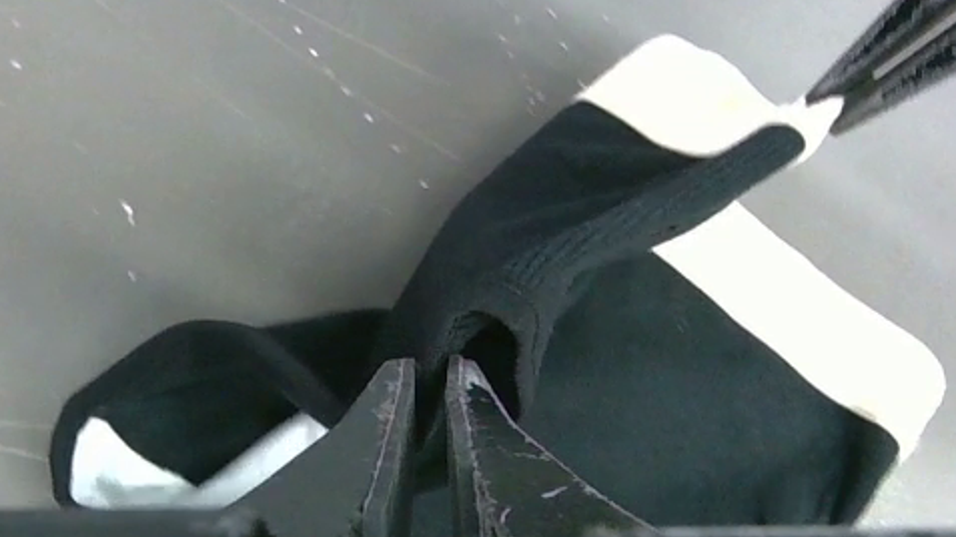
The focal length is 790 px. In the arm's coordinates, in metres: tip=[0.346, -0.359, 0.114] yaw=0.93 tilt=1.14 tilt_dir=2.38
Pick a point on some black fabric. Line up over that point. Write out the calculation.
Black fabric: pixel (463, 323)
Where the gripper would land: (353, 418)
Gap right in the image: about 0.004 m
Gap up in the image: about 0.009 m
Image right, in the arm's axes = (cos(yaw), sin(yaw)) = (cos(0.93), sin(0.93)) = (0.598, 0.802)
Image up, in the arm's axes = (-sin(yaw), cos(yaw)) = (-0.802, 0.598)
Move = gap right * image right + gap up * image up = 0.004 * (0.598, 0.802) + 0.009 * (-0.802, 0.598) = (-0.005, 0.009) m
Goal = tip + move = (0.346, -0.359) + (-0.005, 0.009) = (0.341, -0.350) m
Length of the move = sqrt((-0.005)^2 + 0.009^2) = 0.010 m
Lined up before the move (within 0.02 m)? 0.010 < 0.02, so yes
